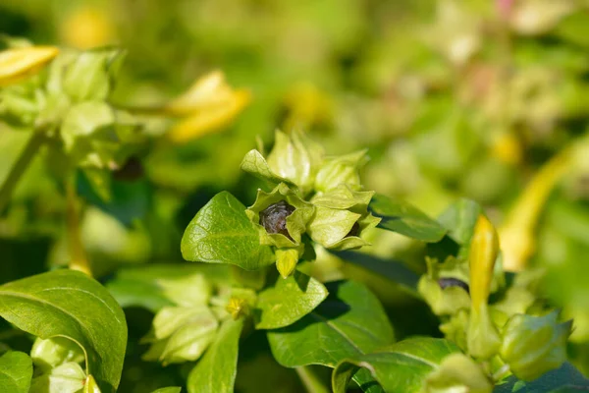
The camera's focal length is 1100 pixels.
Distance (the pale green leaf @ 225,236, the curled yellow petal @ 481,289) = 2.0 in
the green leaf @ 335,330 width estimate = 0.9 in
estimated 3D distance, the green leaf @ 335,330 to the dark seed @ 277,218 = 1.1 in
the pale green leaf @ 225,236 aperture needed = 0.5 in
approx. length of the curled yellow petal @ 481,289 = 1.1 in
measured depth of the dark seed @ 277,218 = 8.5 in
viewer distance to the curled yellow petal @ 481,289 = 8.3 in
